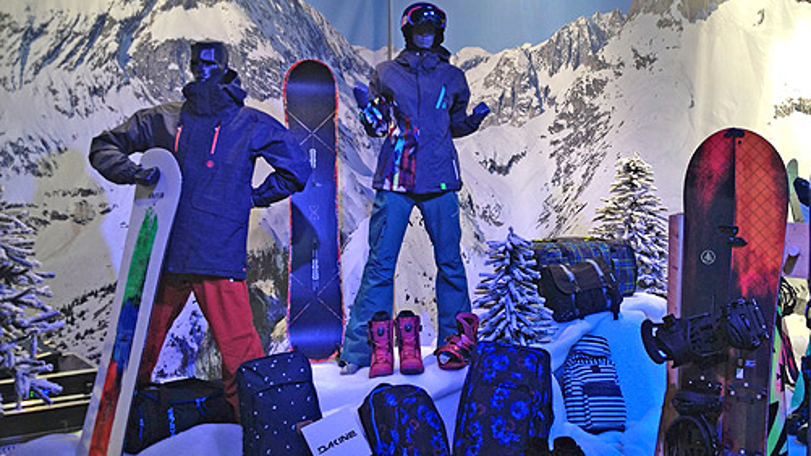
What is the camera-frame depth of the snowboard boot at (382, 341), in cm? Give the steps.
Edge pixels: (380, 312), (382, 377)
True size across the view ≈ 27.3 cm
Size in pixels = √((382 − 380)² + (377 − 312)²) = 65 px
Focal length ≈ 760 px
Depth = focal length × true size ÷ size in pixels = 760 × 27.3 ÷ 65 = 319.2 cm
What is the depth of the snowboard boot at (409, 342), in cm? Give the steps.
Edge pixels: (406, 310), (411, 375)
True size across the view ≈ 27.2 cm
Size in pixels = √((411 − 406)² + (375 − 310)²) = 65 px
Depth = focal length × true size ÷ size in pixels = 760 × 27.2 ÷ 65 = 318.0 cm
